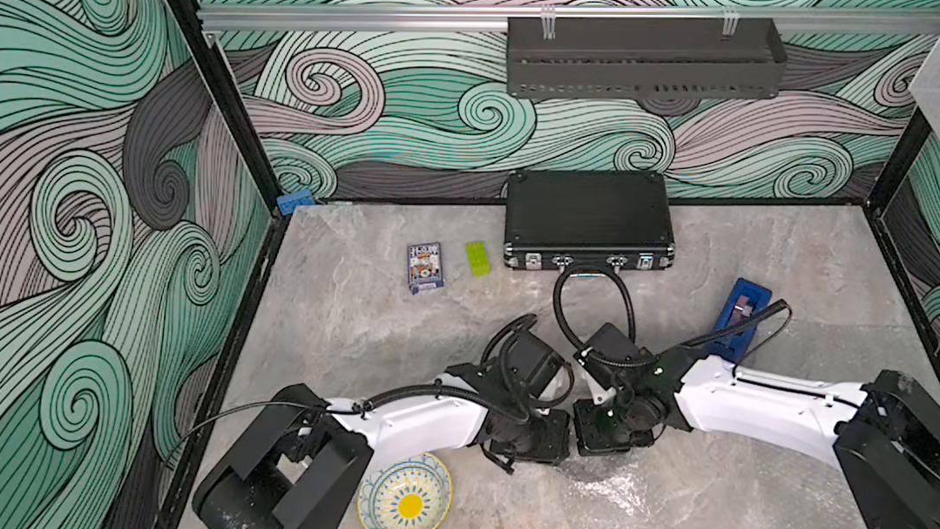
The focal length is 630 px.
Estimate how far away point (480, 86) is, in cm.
109.2
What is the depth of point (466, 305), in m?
1.086
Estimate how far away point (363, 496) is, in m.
0.824
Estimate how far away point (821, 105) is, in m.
1.127
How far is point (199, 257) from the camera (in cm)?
102.2
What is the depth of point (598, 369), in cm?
73.2
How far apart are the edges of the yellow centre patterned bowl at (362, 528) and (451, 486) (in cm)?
12.1
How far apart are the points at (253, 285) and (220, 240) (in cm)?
12.3
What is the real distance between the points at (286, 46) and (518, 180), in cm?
45.4
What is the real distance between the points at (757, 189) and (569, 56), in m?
0.512
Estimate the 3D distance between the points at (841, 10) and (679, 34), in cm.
25.5
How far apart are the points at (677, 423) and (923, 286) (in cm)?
74.1
